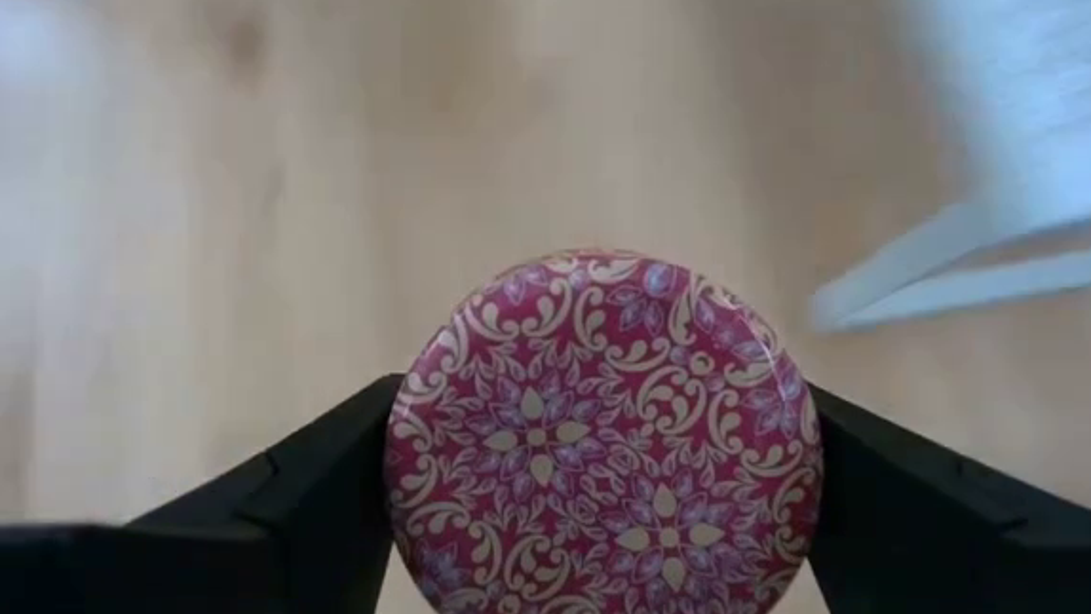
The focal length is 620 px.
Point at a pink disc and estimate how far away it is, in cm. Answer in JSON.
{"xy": [603, 443], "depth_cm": 7.9}
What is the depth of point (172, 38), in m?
0.344
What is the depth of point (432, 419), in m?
0.079
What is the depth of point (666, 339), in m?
0.080
